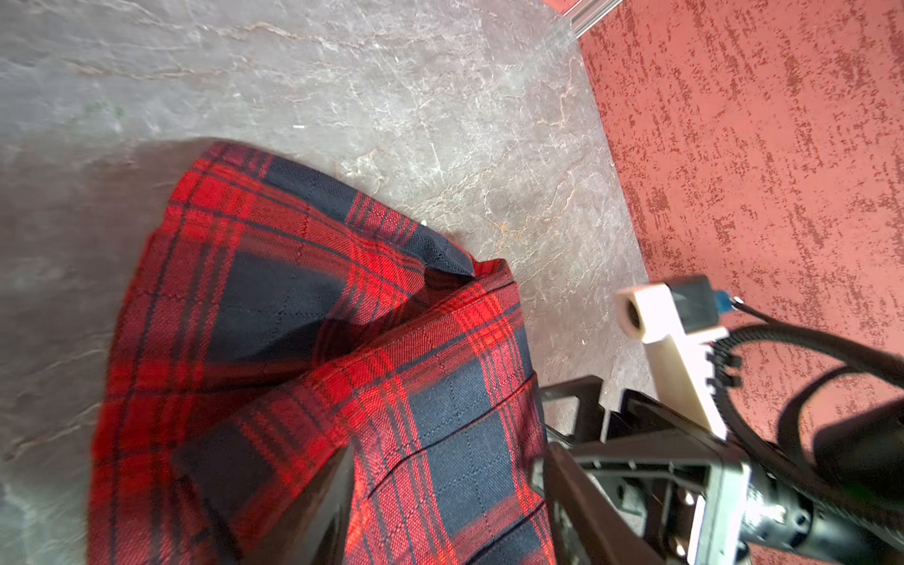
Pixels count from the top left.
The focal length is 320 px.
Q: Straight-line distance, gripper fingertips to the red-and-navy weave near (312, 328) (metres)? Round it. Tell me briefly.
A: I'd put it at 0.10 metres.
